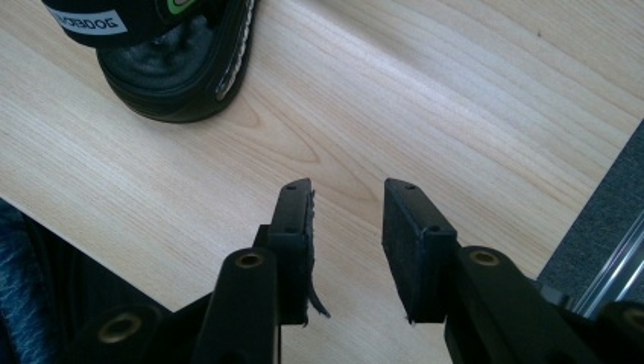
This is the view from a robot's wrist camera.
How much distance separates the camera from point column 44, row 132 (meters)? 0.191
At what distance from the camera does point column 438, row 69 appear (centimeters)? 18.9
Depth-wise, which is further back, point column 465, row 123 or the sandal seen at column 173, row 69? point column 465, row 123
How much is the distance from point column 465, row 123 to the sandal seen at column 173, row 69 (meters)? 0.158
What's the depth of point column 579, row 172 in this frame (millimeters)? 187
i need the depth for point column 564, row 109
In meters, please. 0.188
